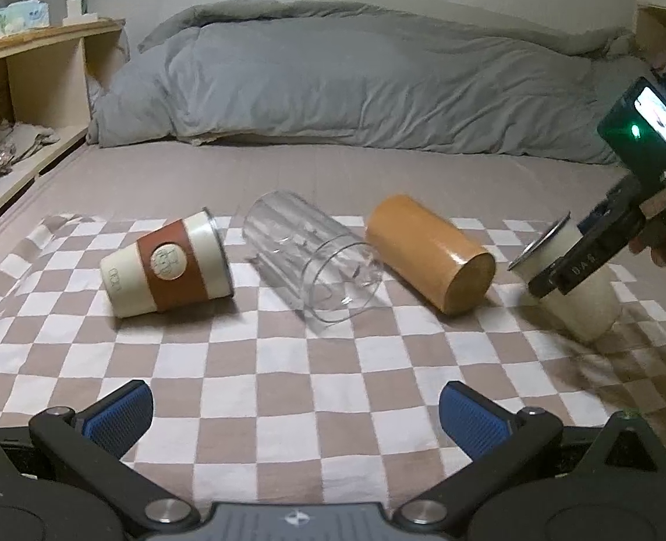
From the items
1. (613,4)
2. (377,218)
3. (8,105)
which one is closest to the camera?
(377,218)

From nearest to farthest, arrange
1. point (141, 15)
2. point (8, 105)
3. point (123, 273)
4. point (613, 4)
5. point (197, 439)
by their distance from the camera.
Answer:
point (197, 439) → point (123, 273) → point (8, 105) → point (141, 15) → point (613, 4)

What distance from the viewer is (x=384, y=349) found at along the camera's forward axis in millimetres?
347

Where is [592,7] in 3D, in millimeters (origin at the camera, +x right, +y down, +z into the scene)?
(1043, -1025, 1245)

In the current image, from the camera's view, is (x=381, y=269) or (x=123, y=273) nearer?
(x=123, y=273)

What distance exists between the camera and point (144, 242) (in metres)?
0.337

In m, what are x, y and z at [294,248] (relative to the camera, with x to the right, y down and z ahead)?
(-0.032, -0.018, 0.371)

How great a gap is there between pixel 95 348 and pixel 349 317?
8.63 inches

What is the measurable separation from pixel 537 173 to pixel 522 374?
821mm

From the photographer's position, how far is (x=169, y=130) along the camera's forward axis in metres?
0.953

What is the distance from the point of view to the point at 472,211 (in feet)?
2.520

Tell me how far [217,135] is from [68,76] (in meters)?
0.460

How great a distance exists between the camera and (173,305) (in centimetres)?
34.7

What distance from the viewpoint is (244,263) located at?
43.7cm

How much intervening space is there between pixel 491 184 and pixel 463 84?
383 millimetres

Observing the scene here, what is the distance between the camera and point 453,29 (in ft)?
3.903

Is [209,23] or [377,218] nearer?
[377,218]

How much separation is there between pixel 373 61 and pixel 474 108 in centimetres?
29.7

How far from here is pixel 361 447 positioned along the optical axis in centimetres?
26.7

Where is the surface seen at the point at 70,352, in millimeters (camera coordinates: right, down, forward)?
(-215, 67, 307)

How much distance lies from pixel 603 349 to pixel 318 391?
278 mm

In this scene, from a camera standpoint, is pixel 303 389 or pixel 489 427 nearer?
pixel 489 427

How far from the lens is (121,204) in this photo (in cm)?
65.9
